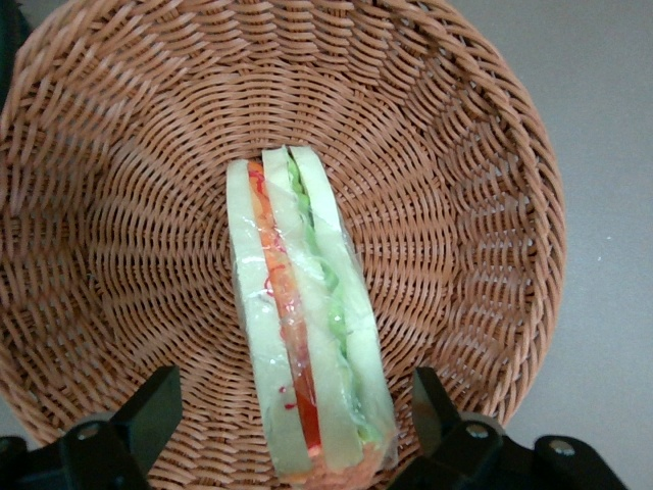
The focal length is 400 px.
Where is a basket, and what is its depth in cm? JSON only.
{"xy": [135, 101], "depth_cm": 21.6}
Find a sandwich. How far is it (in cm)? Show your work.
Location: (304, 306)
Opposite edges: (246, 334), (371, 307)
Apparent span = √((371 − 246)² + (334 − 307)²) = 128 px
True span ≈ 4.9 cm
Depth = focal length × true span ÷ apparent span = 400 × 4.9 ÷ 128 = 15.3 cm
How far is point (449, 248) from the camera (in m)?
0.231
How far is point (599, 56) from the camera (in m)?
0.237
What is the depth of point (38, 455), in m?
0.104
